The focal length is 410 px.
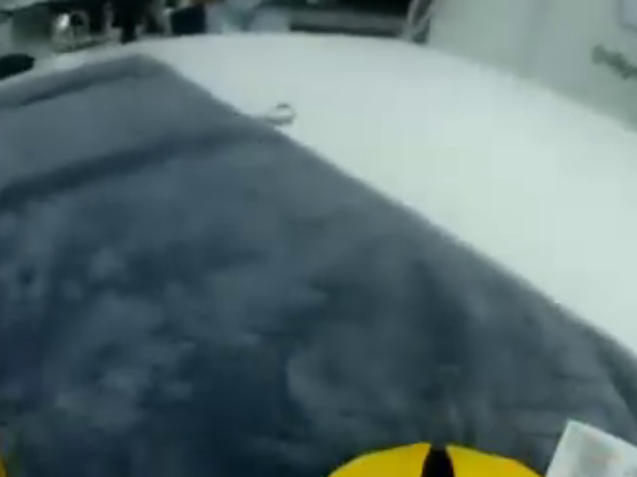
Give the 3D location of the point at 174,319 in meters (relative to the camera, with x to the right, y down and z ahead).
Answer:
(-0.055, 0.029, 0.147)

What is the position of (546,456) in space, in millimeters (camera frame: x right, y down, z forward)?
(69, 71, 104)

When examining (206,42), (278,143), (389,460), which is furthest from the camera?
(206,42)

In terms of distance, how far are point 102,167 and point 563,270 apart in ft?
0.958

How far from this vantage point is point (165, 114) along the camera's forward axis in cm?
29.8

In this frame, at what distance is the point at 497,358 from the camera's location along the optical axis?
139 mm

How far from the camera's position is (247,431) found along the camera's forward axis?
4.48 inches

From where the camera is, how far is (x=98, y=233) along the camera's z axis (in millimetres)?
183

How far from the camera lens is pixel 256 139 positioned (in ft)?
0.887

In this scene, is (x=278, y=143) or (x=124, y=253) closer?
(x=124, y=253)

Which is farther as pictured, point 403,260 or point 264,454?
point 403,260

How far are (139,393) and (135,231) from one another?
8.8cm

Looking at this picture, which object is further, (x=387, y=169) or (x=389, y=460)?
(x=387, y=169)

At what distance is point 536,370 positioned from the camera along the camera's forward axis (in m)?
0.134

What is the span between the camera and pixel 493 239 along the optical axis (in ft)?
0.777

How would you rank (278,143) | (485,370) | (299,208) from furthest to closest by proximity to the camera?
1. (278,143)
2. (299,208)
3. (485,370)

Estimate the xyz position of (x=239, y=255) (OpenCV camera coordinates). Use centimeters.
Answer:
(-3.5, 0.7, 17.9)

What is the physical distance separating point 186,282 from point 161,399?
0.054 m

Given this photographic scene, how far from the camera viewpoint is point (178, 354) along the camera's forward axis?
0.441 ft

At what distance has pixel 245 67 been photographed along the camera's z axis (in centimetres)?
48.1

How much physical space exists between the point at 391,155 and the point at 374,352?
20.8 cm

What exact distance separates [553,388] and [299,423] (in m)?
0.092

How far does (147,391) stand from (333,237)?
0.109 meters
